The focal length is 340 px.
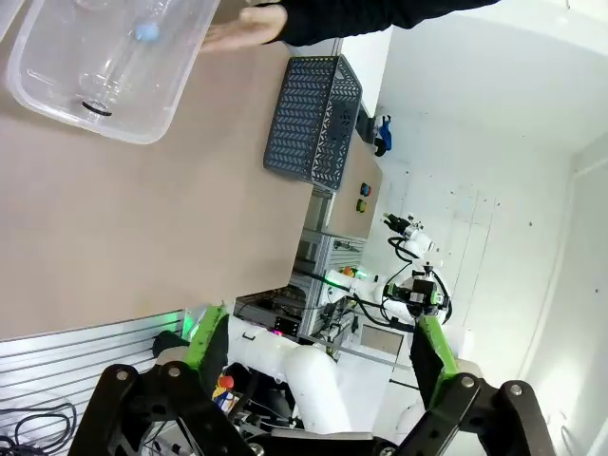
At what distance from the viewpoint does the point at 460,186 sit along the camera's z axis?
321.5 cm

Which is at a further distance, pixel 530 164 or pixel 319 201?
pixel 530 164

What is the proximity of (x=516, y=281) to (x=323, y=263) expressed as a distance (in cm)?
215.7

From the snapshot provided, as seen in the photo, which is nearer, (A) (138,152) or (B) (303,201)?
(A) (138,152)

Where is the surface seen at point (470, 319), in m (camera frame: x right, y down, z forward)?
(1.668, 0.867, 3.103)

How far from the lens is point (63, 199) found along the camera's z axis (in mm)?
355

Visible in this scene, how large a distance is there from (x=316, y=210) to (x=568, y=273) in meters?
2.422

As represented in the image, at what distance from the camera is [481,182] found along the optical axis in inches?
122.94

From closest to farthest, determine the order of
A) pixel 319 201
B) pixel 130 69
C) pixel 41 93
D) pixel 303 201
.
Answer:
pixel 41 93, pixel 130 69, pixel 303 201, pixel 319 201

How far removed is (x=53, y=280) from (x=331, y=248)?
1.955 meters

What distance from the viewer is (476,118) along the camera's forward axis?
298.4 cm

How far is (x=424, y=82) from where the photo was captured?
2.749 meters

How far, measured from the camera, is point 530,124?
267.2cm

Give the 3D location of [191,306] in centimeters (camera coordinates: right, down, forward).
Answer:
(-22.6, 14.7, 65.6)

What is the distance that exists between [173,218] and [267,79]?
14.68 inches

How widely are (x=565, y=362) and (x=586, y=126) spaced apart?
6.795 feet

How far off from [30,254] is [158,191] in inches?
9.02

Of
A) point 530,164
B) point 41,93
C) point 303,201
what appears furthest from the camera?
point 530,164

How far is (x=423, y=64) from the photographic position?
8.228 ft

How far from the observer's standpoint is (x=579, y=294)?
2262 mm

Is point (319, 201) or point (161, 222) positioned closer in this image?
point (161, 222)

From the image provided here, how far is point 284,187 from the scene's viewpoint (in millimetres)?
902

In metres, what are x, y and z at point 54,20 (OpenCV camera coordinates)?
(-0.286, -0.244, 0.263)
